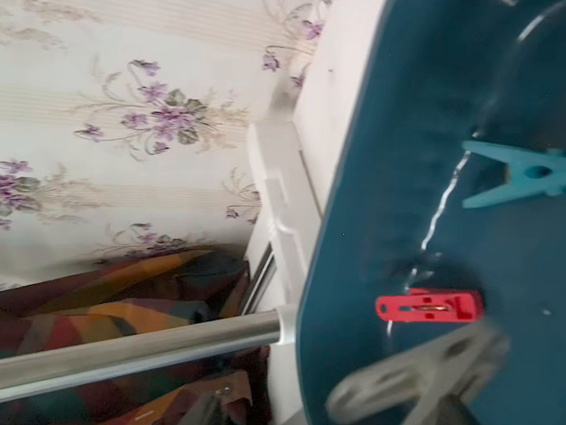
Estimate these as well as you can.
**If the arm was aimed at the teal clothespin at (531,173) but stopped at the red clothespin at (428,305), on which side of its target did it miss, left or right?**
left

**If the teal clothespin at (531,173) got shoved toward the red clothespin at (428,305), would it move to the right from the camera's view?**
no

